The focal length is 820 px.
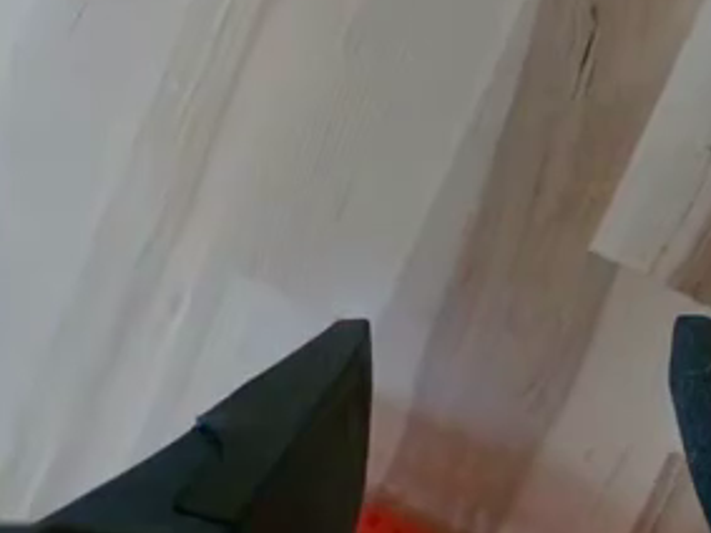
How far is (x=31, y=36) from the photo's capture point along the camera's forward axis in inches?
9.83

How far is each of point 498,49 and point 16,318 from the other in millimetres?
164

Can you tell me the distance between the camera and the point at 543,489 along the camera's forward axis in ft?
0.743

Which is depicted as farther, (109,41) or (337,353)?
(109,41)

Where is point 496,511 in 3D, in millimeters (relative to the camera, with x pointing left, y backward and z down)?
(-40, -230, 69)

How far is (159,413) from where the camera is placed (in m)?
0.252

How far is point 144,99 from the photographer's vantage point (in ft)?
0.799

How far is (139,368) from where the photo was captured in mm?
252

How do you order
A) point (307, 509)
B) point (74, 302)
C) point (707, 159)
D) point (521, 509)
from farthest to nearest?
point (74, 302)
point (521, 509)
point (707, 159)
point (307, 509)

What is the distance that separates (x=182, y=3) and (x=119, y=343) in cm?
10.1

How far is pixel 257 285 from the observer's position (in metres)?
0.241

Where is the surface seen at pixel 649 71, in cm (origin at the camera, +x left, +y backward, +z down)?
(-7.9, -20.9, -5.2)

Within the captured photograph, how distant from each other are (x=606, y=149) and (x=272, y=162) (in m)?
0.094

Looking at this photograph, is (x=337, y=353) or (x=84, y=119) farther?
(x=84, y=119)

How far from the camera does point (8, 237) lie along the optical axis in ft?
0.846

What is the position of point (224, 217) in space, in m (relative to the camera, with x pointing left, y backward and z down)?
(0.037, -0.241, -0.014)

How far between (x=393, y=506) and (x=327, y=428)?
165 millimetres

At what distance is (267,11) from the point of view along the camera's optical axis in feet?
0.762

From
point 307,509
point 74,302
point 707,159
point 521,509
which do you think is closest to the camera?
point 307,509

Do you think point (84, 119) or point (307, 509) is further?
point (84, 119)

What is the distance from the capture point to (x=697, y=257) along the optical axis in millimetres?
210

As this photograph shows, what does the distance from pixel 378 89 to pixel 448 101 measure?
0.79 inches

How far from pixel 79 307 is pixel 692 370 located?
20.1cm
